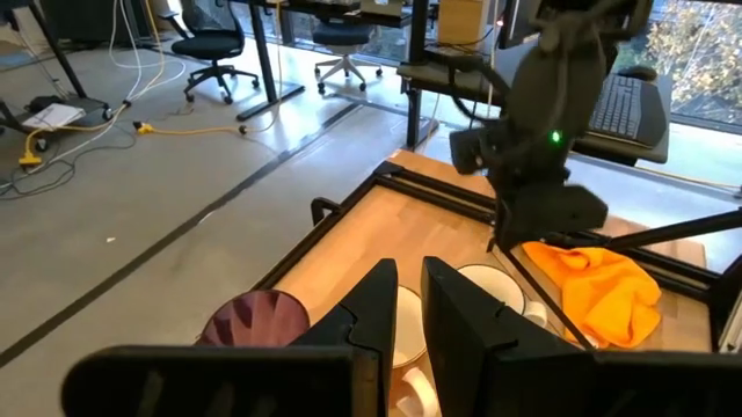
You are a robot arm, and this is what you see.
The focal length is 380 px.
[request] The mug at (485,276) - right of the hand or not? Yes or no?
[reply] yes
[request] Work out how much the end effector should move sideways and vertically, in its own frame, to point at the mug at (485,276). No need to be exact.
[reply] 0.11 meters right, 0.16 meters down
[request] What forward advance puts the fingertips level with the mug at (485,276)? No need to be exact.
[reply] approximately 0.28 meters
